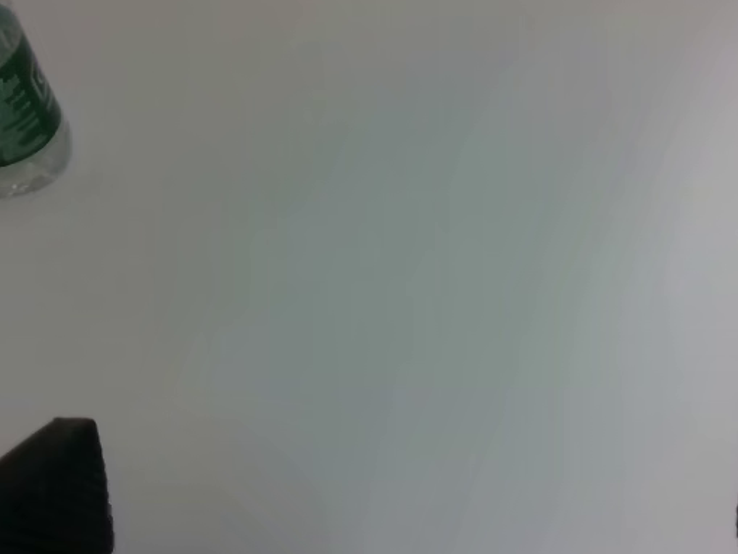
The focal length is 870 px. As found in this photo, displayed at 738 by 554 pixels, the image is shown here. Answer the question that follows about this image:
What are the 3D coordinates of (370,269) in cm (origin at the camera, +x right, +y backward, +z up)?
(0.1, -39.5, 0.4)

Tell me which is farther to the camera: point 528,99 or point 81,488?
point 528,99

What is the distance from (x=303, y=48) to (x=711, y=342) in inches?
10.09

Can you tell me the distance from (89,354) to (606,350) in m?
0.22

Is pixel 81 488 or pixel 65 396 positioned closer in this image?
pixel 81 488

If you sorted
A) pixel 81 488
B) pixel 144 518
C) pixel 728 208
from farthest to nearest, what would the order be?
pixel 728 208 > pixel 144 518 > pixel 81 488

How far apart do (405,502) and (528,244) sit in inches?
5.43

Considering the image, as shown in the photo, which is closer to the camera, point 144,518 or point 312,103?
point 144,518

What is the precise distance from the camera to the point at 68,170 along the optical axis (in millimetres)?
420

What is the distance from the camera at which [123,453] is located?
0.34 meters

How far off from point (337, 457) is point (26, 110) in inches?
7.43

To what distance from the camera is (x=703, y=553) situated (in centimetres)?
32.4

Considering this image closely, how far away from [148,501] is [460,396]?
0.13 metres

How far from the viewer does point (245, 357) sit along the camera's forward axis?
36.8cm

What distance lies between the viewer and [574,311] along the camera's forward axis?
1.267 ft

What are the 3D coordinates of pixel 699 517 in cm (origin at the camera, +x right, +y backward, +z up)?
(12.7, -33.3, -9.2)

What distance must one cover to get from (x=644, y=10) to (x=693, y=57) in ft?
0.14

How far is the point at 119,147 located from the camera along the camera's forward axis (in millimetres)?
428

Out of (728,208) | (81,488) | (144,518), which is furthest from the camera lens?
(728,208)

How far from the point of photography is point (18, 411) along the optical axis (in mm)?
353

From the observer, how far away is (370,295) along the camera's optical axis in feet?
1.27

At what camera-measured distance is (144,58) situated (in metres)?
0.46

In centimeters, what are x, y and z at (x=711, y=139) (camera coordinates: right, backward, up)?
(17.6, -44.6, 7.0)
